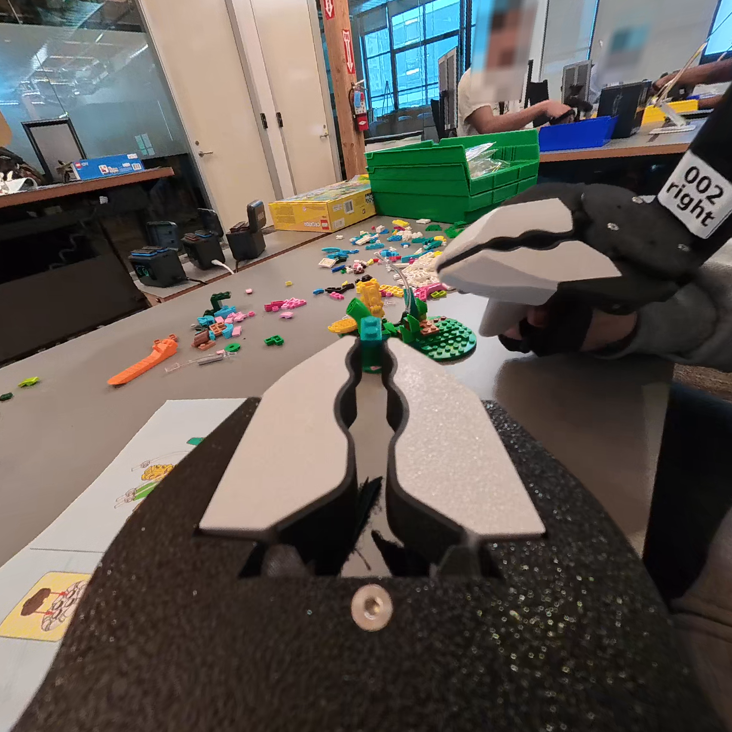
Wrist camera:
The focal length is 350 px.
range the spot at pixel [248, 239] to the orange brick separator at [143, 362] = 35.8 cm
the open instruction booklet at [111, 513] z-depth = 20.6 cm
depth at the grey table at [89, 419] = 29.1 cm
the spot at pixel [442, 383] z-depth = 10.1 cm
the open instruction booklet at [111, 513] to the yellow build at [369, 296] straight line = 22.9 cm
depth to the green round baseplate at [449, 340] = 30.6 cm
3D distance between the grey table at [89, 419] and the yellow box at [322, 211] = 58.3 cm
